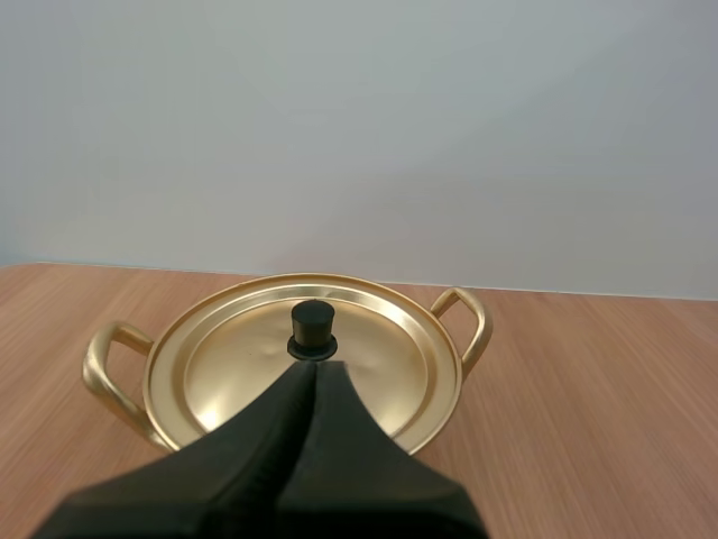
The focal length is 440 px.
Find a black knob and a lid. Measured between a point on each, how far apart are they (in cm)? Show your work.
Black knob: pixel (312, 341), depth ≈ 23.3 cm
Lid: pixel (228, 348), depth ≈ 24.6 cm
Gap in the image plane ≈ 4.9 cm
Depth gap = 24.6 − 23.3 = 1.3 cm
Distance = √(gap in the image plane² + depth gap²) = √(4.9² + 1.3²) = 5.1 cm
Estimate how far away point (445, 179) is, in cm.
39.9
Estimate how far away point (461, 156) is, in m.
0.39
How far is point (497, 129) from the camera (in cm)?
37.6
